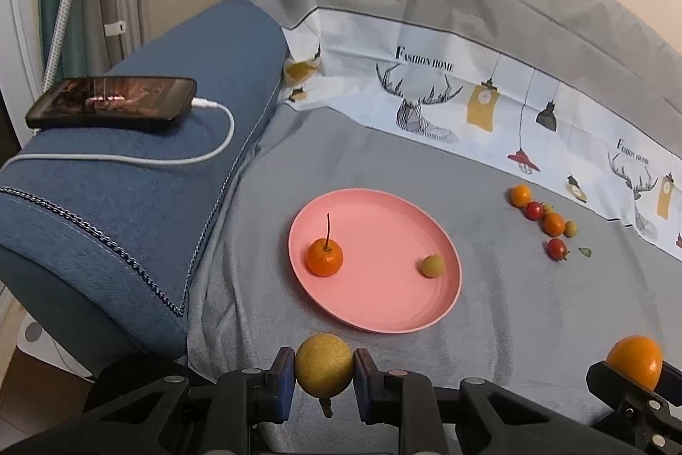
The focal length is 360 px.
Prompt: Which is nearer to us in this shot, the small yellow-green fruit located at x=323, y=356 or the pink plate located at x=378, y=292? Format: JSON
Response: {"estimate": "small yellow-green fruit"}

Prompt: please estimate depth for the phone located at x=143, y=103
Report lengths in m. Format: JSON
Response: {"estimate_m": 0.25}

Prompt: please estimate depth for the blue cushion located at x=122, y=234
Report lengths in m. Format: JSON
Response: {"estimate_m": 0.22}

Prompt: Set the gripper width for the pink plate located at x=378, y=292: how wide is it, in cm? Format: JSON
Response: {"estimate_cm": 20}

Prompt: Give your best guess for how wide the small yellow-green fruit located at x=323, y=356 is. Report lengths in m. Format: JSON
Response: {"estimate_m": 0.02}

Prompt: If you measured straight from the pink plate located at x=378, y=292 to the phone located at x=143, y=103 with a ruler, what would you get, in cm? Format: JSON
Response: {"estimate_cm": 30}

